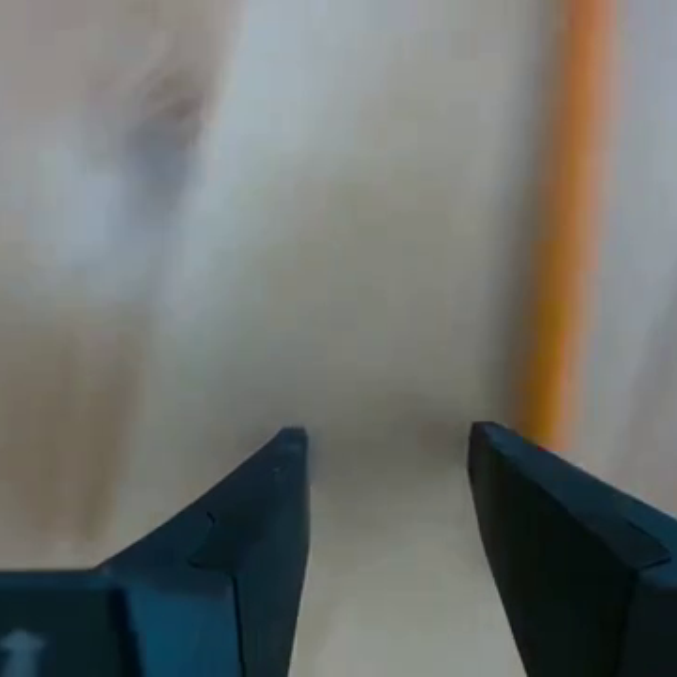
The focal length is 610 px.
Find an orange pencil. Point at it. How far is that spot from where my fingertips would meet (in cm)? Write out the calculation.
Where the fingertips would meet: at (389, 451), depth ~ 11.0 cm
Orange pencil: at (563, 256), depth ~ 11.2 cm
Ahead = object depth - fingertip depth = 11.2 - 11.0 = 0.2 cm
Right of the fingertips ~ 3.2 cm
Down from the fingertips ~ -3.5 cm
Straight-line distance = sqrt(ahead**2 + right**2 + down**2) = sqrt(0.2**2 + 3.2**2 + (-3.5)**2) = 4.7 cm
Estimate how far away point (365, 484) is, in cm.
11.0
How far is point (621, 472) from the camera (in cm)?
11.7
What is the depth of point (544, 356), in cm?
11.3
